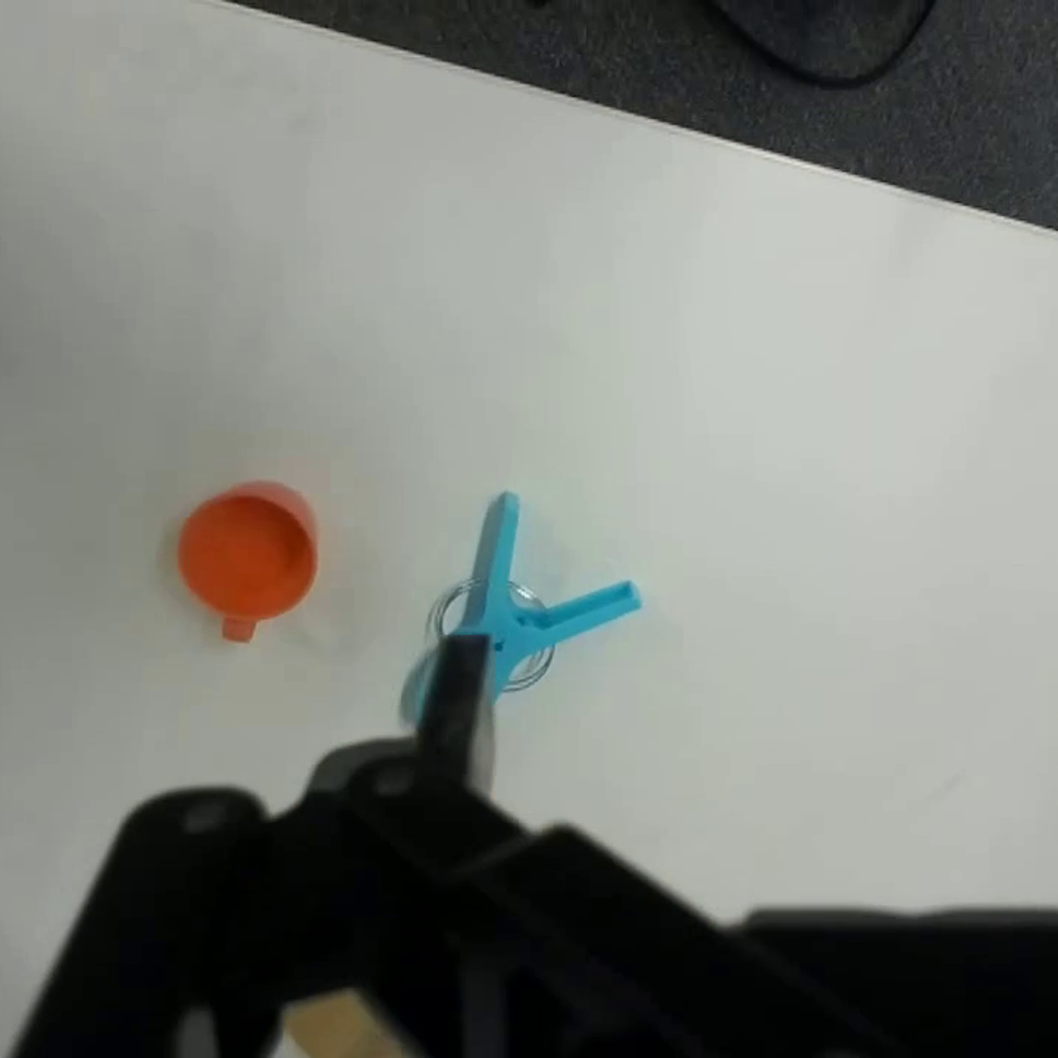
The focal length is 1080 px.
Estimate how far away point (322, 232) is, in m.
0.451
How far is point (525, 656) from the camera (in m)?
0.501
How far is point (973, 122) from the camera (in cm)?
116.3
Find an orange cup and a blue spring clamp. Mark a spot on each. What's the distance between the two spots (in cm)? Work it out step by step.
Orange cup: at (252, 557), depth ≈ 46.0 cm
Blue spring clamp: at (513, 629), depth ≈ 49.7 cm
Gap in the image plane ≈ 11.5 cm
Depth gap = 49.7 − 46.0 = 3.7 cm
Distance = √(gap in the image plane² + depth gap²) = √(11.5² + 3.7²) = 12.1 cm
